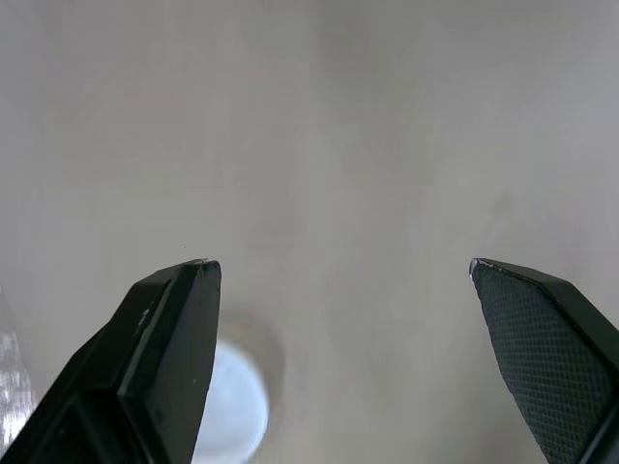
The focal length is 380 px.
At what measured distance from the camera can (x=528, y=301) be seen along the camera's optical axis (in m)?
0.077

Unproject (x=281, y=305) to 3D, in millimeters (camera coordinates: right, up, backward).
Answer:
(-13, -31, -161)

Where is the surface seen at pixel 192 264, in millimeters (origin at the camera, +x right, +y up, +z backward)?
(-26, -7, -84)

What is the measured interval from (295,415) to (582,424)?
12.9 cm

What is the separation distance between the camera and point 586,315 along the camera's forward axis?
67 millimetres

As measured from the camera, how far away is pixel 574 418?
0.208ft

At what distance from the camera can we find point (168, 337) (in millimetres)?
63

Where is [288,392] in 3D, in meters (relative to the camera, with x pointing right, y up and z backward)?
(-0.010, -0.071, -0.167)

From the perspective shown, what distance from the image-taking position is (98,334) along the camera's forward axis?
2.54 inches

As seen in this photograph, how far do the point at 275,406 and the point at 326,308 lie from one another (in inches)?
1.97

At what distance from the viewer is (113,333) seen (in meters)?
0.062

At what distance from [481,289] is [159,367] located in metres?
0.078

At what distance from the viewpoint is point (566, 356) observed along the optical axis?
0.216 feet

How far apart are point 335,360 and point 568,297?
0.112 m

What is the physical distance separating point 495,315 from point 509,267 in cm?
1.2

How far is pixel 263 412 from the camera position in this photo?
16.7 centimetres

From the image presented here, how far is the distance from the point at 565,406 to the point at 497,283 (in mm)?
30

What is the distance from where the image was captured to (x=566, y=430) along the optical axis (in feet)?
0.213
